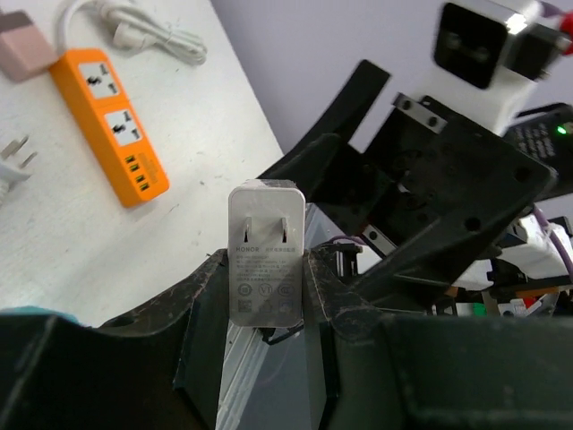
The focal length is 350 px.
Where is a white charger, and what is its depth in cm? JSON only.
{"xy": [267, 210], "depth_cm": 13.6}
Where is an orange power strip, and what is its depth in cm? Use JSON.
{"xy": [84, 75], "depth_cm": 33.4}
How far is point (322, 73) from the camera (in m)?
0.678
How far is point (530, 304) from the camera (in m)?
0.678
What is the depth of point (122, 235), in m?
0.370
